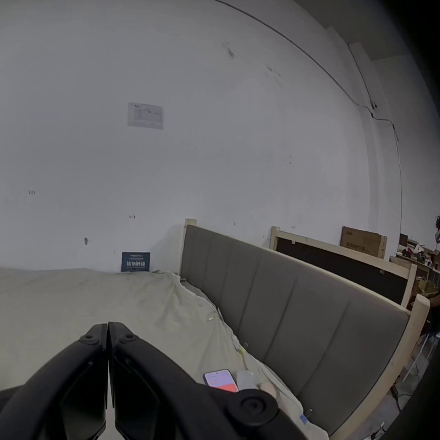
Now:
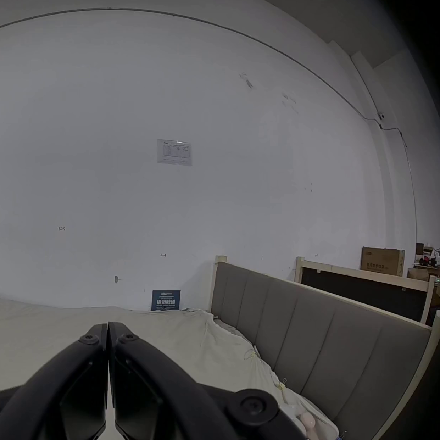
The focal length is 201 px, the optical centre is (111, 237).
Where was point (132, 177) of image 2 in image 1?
[102, 140]
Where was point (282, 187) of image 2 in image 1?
[258, 156]
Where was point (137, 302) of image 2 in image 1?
[106, 263]
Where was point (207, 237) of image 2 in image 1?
[177, 201]
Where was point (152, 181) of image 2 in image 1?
[122, 144]
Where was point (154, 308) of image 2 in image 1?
[124, 270]
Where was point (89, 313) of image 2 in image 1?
[59, 274]
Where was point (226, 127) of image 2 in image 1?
[202, 93]
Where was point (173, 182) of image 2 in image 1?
[143, 145]
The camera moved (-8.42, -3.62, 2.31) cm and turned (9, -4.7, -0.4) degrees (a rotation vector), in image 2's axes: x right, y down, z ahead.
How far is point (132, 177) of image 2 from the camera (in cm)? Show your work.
In image 1: (102, 140)
Lens distortion: too large to triangulate
Depth by eye ≈ 115.1 cm
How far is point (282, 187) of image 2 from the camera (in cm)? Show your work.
In image 1: (258, 156)
Lens distortion: too large to triangulate
Depth by eye ≈ 111.6 cm
